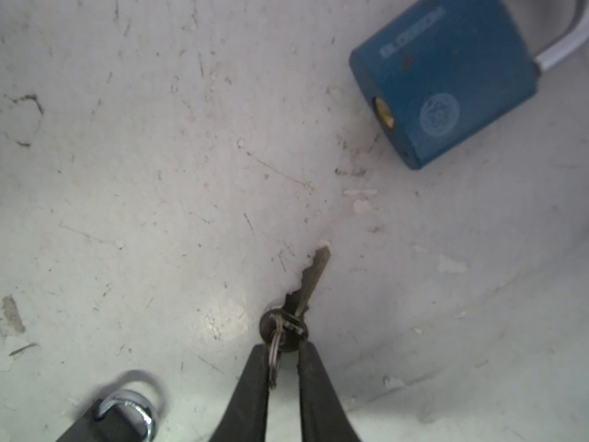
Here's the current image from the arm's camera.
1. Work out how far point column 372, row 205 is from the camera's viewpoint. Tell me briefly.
Along the camera's viewing axis, point column 372, row 205 is 8.8 cm out.
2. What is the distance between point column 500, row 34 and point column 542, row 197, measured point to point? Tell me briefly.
Between point column 500, row 34 and point column 542, row 197, the distance is 4.9 cm.
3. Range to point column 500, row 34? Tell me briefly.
The z-distance from the camera to point column 500, row 34 is 6.5 cm.
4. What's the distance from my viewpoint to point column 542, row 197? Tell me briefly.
Point column 542, row 197 sits 8.3 cm from the camera.
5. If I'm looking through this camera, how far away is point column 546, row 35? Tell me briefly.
Seen from the camera, point column 546, row 35 lies at a depth of 7.6 cm.
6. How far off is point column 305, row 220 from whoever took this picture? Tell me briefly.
The z-distance from the camera to point column 305, row 220 is 9.1 cm.
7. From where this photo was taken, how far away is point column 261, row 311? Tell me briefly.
Relative to the camera, point column 261, row 311 sits at a depth of 9.8 cm.
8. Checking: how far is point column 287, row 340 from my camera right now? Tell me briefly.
Point column 287, row 340 has a depth from the camera of 9.7 cm.
